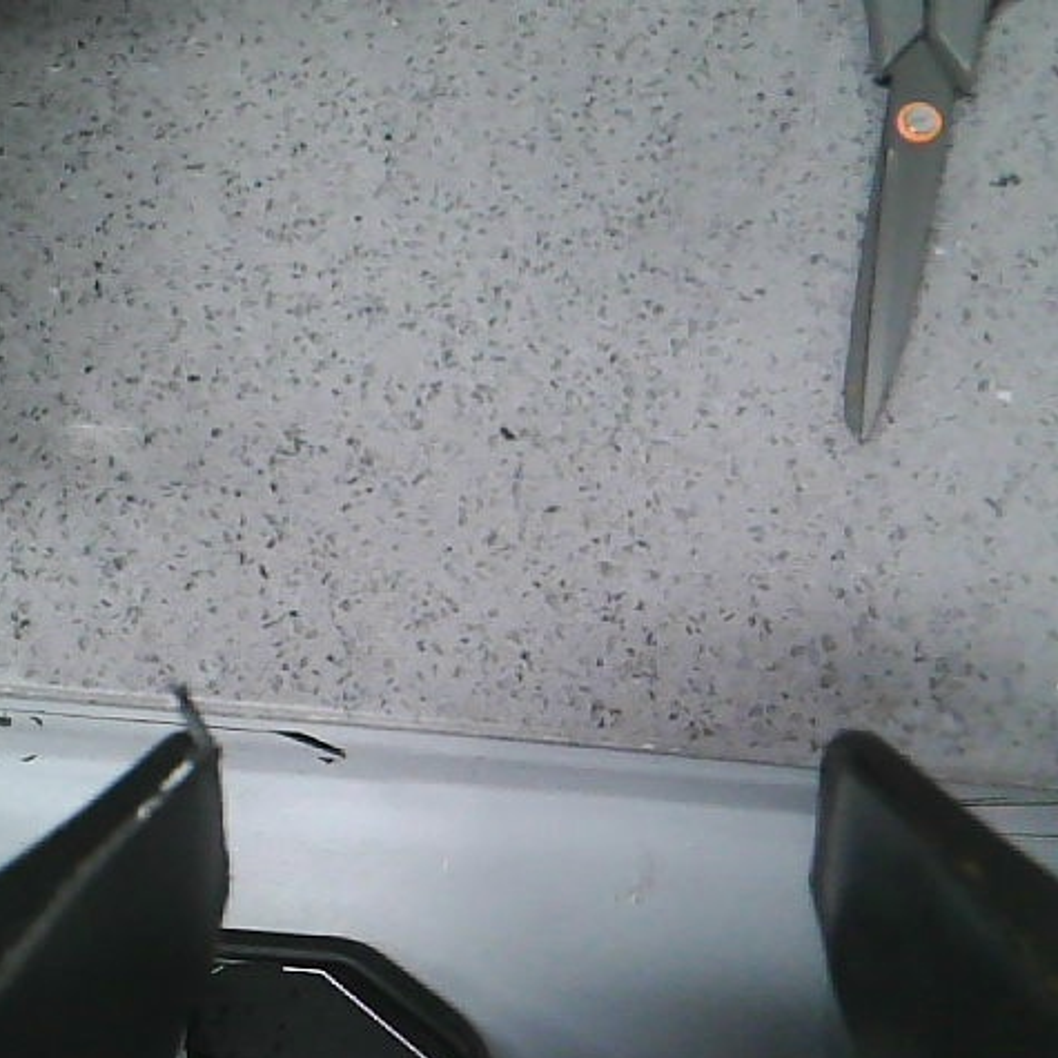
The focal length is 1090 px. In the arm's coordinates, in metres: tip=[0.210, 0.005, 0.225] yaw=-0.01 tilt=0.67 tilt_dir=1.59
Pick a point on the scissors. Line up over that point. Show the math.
Scissors: at (923, 38)
Going straight down, the gripper lands at: (549, 834)
Gap right in the picture ≈ 0.099 m
Gap up in the picture ≈ 0.188 m
Picture right, in the arm's axes = (cos(yaw), sin(yaw)) = (cos(-0.01), sin(-0.01)) = (1.000, -0.010)
Picture up, in the arm's axes = (-sin(yaw), cos(yaw)) = (0.010, 1.000)
Move = gap right · picture right + gap up · picture up = 0.099 · (1.000, -0.010) + 0.188 · (0.010, 1.000) = (0.101, 0.187) m
Goal = tip + move = (0.210, 0.005) + (0.101, 0.187) = (0.311, 0.192) m
Length of the move = √(0.101² + 0.187²) = 0.213 m
Lined up already (within 0.02 m)? 0.213 ≥ 0.02, so no
